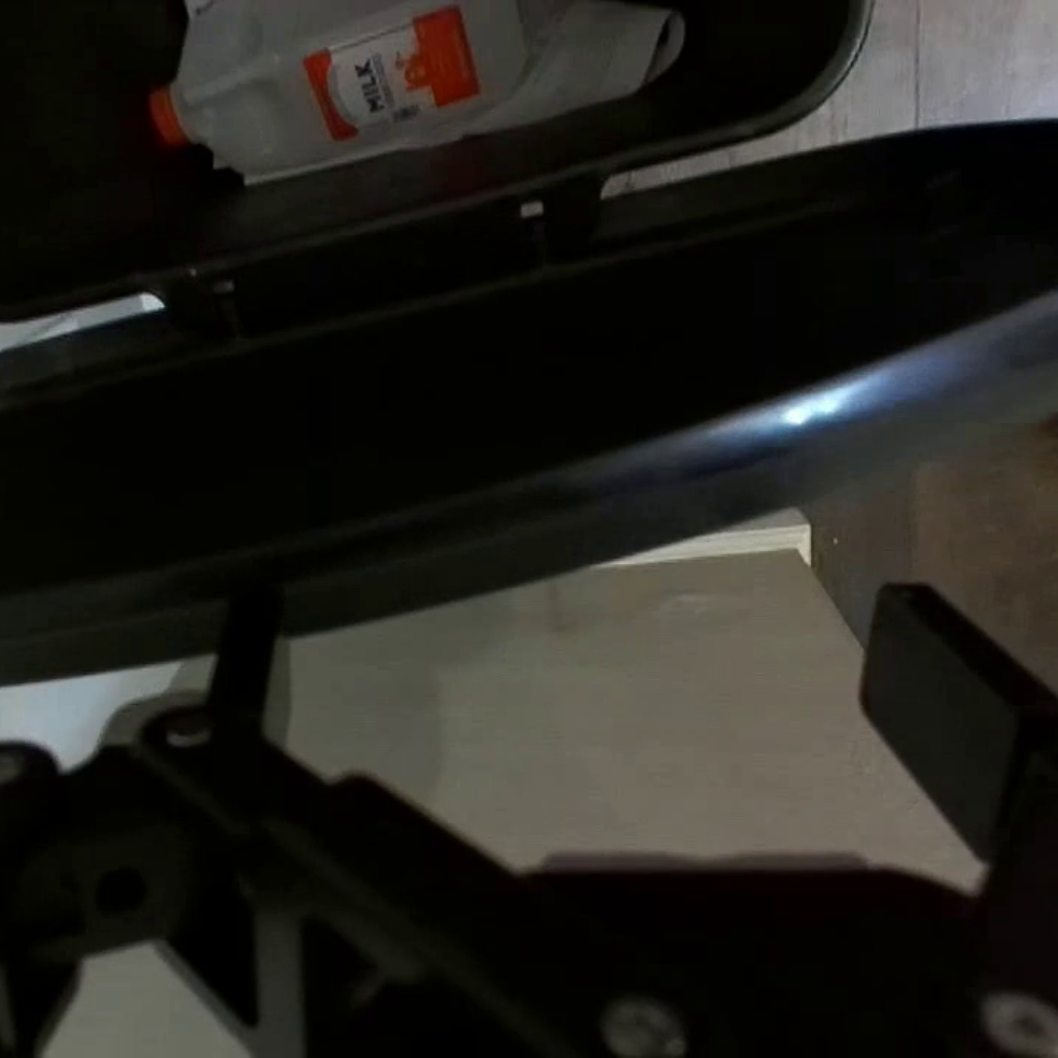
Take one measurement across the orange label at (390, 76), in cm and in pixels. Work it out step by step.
Physical size ≈ 10.3 cm
Opposite edges: (318, 102), (469, 49)
Size in the image = √((469 - 318)² + (102 - 49)²) = 160 px
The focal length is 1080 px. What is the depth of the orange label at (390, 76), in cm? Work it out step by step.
Depth = focal length · physical size / size in the image = 1080 · 10.3 / 160 = 69.5 cm
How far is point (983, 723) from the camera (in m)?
0.131
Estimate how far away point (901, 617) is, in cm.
15.2
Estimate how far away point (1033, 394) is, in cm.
15.7
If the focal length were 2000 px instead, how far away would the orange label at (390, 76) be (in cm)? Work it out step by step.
Depth = focal length · physical size / size in the image = 2000 · 10.3 / 160 = 128.8 cm
